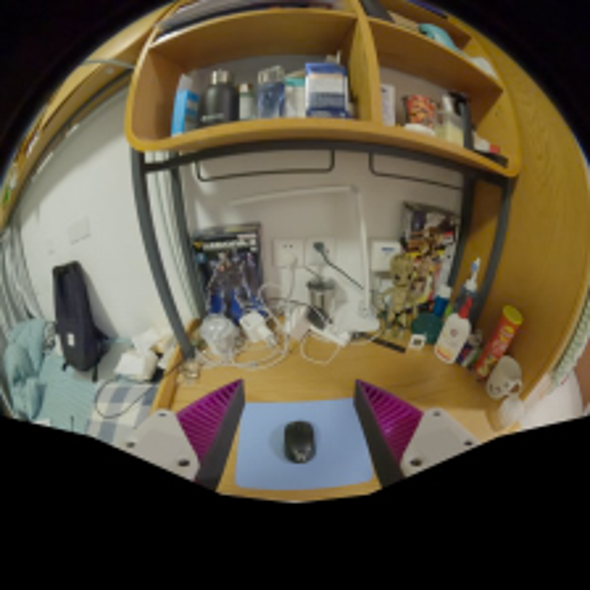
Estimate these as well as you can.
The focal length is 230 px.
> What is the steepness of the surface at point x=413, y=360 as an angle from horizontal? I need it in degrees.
0 degrees
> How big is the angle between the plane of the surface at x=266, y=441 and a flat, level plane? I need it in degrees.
1 degree
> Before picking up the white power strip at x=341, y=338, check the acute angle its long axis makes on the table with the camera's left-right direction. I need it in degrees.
38 degrees
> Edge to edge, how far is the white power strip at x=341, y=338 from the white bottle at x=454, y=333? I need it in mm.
253 millimeters
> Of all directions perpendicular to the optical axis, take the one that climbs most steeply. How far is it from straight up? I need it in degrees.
34 degrees
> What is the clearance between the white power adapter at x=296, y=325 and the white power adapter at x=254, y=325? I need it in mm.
36 millimeters
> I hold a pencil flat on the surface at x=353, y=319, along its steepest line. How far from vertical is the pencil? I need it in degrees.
88 degrees
